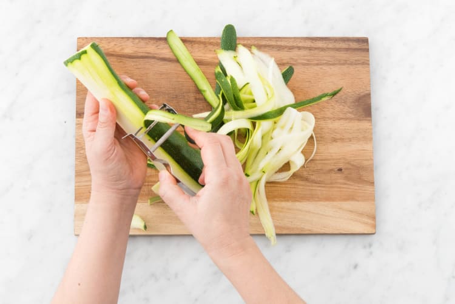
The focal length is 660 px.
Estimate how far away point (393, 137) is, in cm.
87.8
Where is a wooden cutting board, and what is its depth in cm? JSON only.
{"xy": [333, 129], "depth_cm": 84.0}
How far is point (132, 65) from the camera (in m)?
0.837
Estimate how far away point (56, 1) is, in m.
0.885
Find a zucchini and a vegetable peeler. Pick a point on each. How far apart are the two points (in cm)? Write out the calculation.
Zucchini: at (135, 113), depth ≈ 73.3 cm
Vegetable peeler: at (157, 145), depth ≈ 72.0 cm
Gap in the image plane ≈ 4.3 cm
Depth gap = 73.3 - 72.0 = 1.3 cm
Total distance = √(gap in the image plane² + depth gap²) = √(4.3² + 1.3²) = 4.5 cm
